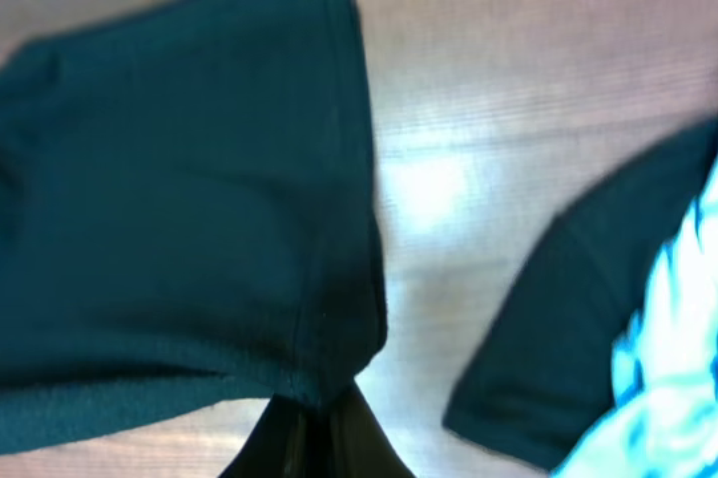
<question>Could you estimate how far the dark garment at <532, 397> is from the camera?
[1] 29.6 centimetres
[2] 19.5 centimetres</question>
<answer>1</answer>
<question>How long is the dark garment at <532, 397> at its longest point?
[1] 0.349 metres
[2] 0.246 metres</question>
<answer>2</answer>
